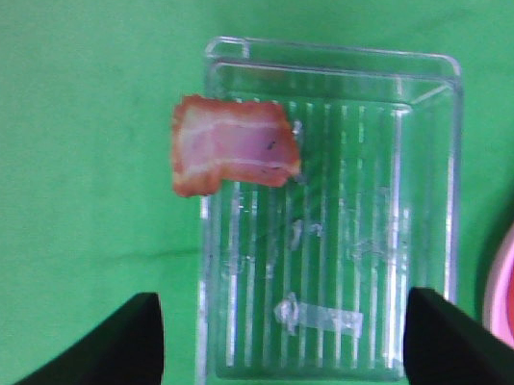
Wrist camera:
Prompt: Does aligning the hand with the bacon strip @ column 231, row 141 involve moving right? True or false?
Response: false

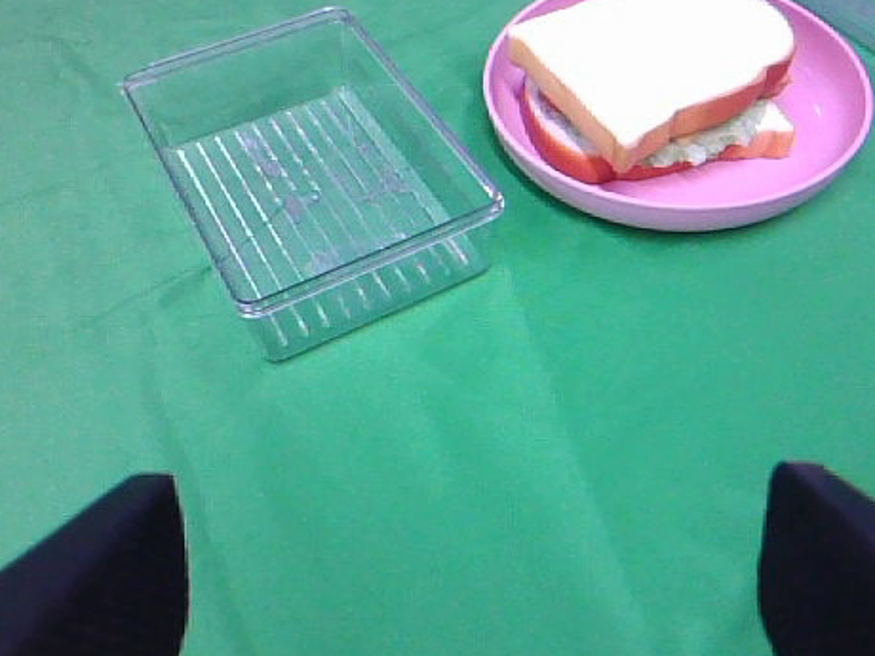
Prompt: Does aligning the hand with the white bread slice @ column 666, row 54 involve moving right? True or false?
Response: true

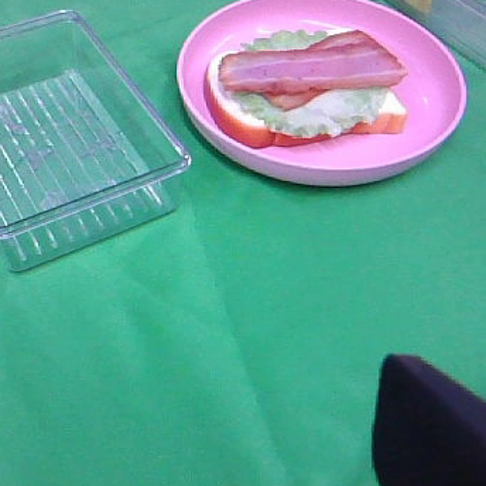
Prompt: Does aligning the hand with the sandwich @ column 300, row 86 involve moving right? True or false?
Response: true

